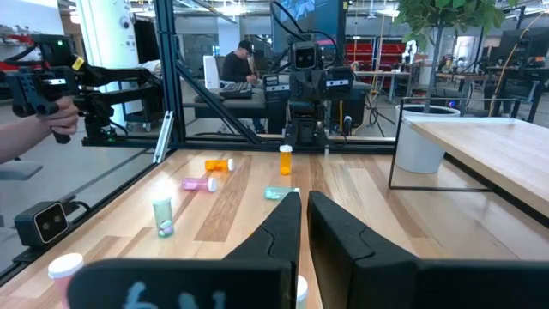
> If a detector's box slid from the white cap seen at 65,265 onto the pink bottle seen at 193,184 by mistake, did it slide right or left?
Right
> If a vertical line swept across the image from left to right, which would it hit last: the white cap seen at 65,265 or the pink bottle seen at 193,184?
The pink bottle
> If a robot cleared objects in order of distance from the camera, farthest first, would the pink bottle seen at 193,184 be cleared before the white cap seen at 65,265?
Yes
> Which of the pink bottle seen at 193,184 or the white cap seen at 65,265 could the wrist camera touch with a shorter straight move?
The white cap
